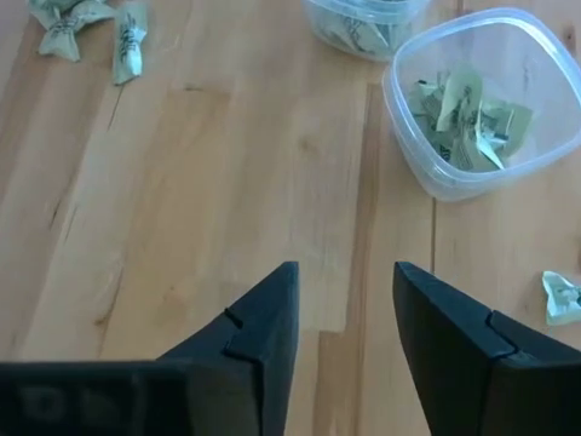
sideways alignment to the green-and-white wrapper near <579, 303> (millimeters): right: 120
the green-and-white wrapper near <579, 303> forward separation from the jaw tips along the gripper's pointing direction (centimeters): 7
